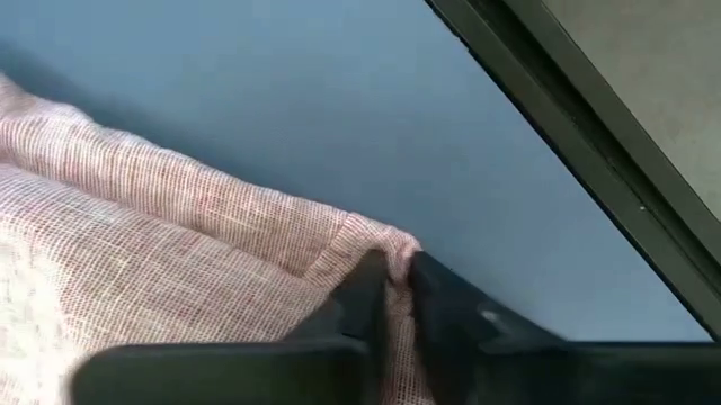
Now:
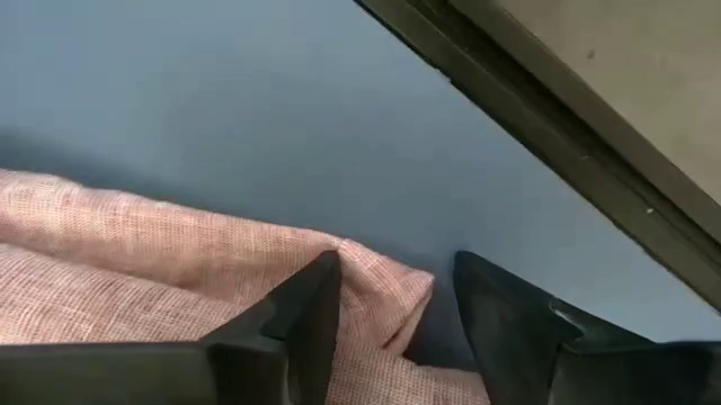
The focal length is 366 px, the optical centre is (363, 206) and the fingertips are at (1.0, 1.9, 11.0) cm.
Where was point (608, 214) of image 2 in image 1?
[605, 206]
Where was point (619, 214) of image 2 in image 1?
[615, 208]
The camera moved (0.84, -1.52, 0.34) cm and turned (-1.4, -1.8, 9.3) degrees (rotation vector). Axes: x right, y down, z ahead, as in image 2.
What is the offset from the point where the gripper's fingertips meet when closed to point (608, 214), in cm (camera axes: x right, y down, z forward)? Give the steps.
Match in image 1: (605, 206)
Lens distortion: small
With the camera's turn undone = (605, 206) rotated by (1.4, 1.8, -9.3) degrees = (618, 156)
Disparity in y = 156 - 214 = -58 px
Pixels from centre = 156 - 206 = -50 px
Depth = (focal length · move down - pixels from centre · move ahead) / disparity = (366 · (-1.52) - (-50) · 0.34) / (-58) = (-556.32 - (-17)) / (-58) = -539.32 / (-58) = 9.3 cm
Right of the camera = (x - centre x) · depth / focal length = (608 - 363) · 9.3 / 366 = 6.2 cm
Down from the camera = (y - centre y) · depth / focal length = (214 - 206) · 9.3 / 366 = 0.2 cm
From the fingertips = (right, down, depth) - fingertips = (6.2, 0.2, 9.3) - (1.0, 1.9, 11.0) = (5.2, -1.7, -1.7) cm
Between the fingers? no
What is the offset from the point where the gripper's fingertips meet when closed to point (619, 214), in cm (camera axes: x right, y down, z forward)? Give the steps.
Match in image 1: (615, 208)
Lens distortion: small
With the camera's turn undone = (615, 208) rotated by (1.4, 1.8, -9.3) degrees = (629, 156)
Disparity in y = 156 - 214 = -58 px
Pixels from centre = 156 - 206 = -50 px
Depth = (focal length · move down - pixels from centre · move ahead) / disparity = (366 · (-1.52) - (-50) · 0.34) / (-58) = (-556.32 - (-17)) / (-58) = -539.32 / (-58) = 9.3 cm
Right of the camera = (x - centre x) · depth / focal length = (619 - 363) · 9.3 / 366 = 6.5 cm
Down from the camera = (y - centre y) · depth / focal length = (214 - 206) · 9.3 / 366 = 0.2 cm
From the fingertips = (right, down, depth) - fingertips = (6.5, 0.2, 9.3) - (1.0, 1.9, 11.0) = (5.5, -1.7, -1.7) cm
Between the fingers? no
